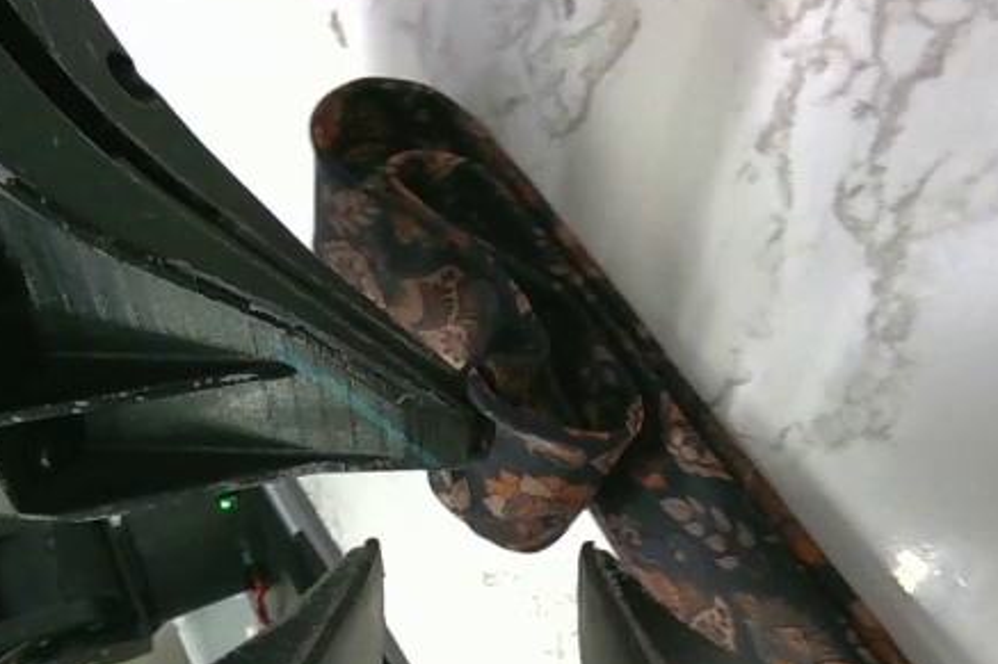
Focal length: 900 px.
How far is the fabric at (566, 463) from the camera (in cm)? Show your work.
Physical size ≈ 4.8 cm
Edge pixels: (478, 533), (680, 375)
Size in the image = √((680 − 478)² + (533 − 375)²) = 256 px
Depth = focal length × physical size / size in the image = 900 × 4.8 / 256 = 16.9 cm
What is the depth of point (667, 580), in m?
0.165
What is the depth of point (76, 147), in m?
0.123
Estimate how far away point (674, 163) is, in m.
0.149
